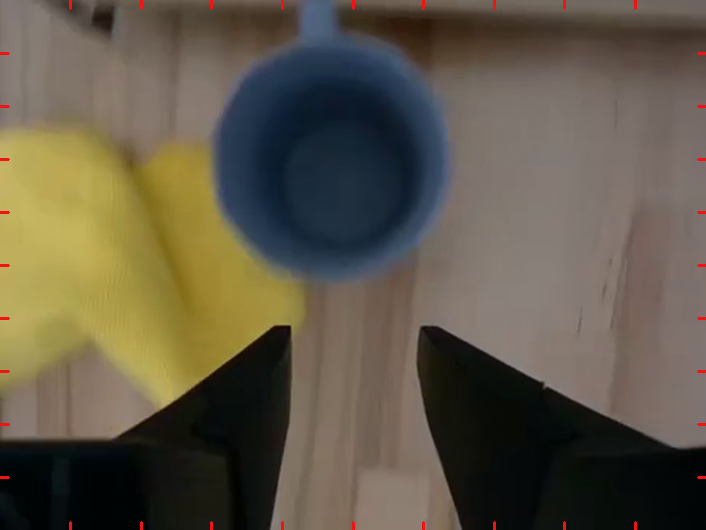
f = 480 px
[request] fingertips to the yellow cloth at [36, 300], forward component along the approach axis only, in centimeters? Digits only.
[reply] 10.4
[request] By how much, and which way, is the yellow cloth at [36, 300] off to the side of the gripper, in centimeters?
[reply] 14.1 to the left
